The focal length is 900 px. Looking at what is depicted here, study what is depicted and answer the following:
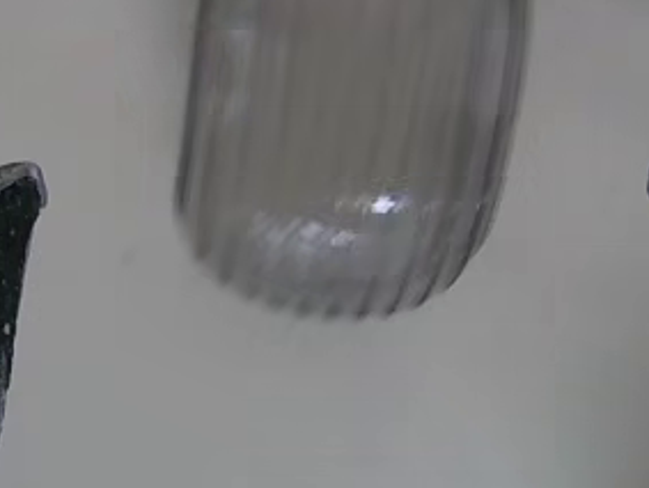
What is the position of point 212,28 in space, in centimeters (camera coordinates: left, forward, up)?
(1.6, 12.7, 3.1)

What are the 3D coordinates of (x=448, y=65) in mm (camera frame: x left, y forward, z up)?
(-18, 132, 26)

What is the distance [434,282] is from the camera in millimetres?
140

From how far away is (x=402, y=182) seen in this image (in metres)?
0.135

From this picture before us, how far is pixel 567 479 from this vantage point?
15.1 cm

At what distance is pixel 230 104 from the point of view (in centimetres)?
13.2

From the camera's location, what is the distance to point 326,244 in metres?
0.137

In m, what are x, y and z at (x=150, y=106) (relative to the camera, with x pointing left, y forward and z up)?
(0.026, 0.131, 0.020)

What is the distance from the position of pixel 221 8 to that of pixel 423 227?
0.045m

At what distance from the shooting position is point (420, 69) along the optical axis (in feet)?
0.432

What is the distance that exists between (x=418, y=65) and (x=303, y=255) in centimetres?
3.3

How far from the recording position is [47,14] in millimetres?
128

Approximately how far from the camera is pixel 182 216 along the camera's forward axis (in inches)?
5.25

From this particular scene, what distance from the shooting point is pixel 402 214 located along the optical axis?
0.137 metres

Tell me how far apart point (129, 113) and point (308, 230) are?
32 mm

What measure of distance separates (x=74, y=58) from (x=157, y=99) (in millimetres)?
14
